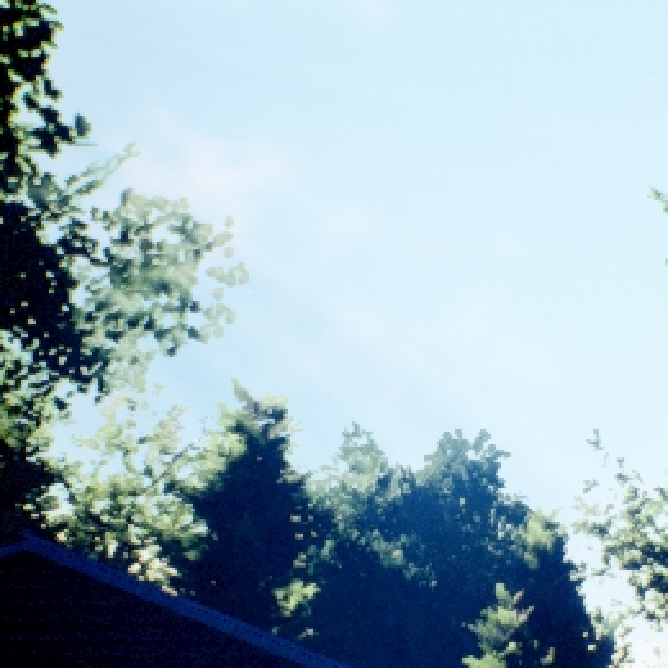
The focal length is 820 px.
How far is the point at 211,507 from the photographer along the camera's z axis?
42.0 metres

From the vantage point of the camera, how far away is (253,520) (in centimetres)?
4222

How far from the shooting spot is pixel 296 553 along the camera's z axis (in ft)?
135

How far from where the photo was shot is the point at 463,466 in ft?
240

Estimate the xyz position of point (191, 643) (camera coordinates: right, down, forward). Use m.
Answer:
(-1.86, 4.12, 10.73)

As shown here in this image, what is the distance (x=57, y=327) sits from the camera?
30.9 meters

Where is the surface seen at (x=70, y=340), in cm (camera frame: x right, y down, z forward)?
(-815, 44, 2752)

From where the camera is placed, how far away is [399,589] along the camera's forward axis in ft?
187

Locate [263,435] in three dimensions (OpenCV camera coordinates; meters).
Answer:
(-3.62, 5.62, 44.03)

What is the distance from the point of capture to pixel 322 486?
6832 cm

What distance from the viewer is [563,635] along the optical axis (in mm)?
52446

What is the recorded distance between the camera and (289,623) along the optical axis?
124ft
